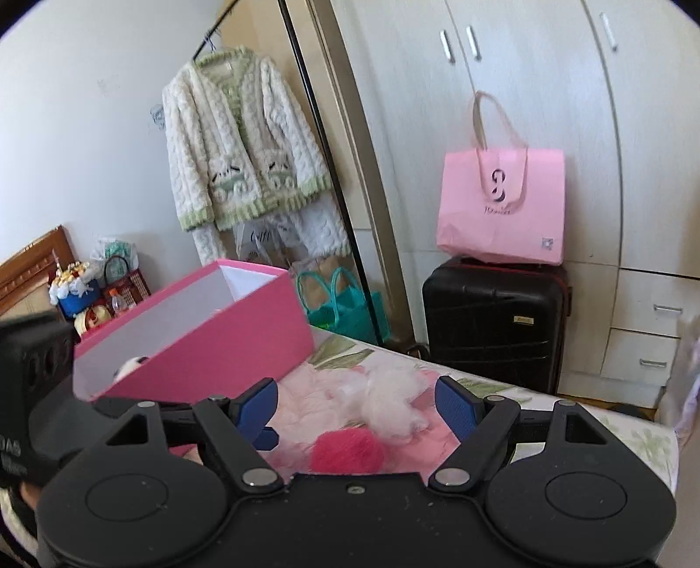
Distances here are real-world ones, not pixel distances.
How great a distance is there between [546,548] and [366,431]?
20.5cm

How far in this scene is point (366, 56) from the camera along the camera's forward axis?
2.415ft

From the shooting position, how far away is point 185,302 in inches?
17.74

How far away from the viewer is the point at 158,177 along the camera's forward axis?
1279 mm

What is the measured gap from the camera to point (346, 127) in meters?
1.038

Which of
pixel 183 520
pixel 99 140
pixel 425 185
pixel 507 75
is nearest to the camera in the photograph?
pixel 183 520

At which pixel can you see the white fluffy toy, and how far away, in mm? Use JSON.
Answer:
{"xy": [389, 400], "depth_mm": 247}

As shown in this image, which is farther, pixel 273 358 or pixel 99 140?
pixel 99 140

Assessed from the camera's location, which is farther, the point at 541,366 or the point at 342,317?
the point at 342,317

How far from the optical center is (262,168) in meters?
1.005

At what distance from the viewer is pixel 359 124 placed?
106.2cm

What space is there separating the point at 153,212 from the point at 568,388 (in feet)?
6.201

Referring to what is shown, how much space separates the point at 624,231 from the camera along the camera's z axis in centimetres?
57.6

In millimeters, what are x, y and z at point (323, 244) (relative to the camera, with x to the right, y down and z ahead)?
(-122, -261, 1293)

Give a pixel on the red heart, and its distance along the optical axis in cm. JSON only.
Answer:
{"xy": [347, 452], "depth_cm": 21.2}

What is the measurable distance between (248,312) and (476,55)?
0.789 meters

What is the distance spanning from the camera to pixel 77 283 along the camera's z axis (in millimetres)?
948

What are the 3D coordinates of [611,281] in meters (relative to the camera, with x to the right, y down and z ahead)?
(0.676, -0.075, 0.657)

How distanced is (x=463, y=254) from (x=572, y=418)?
2.450 feet
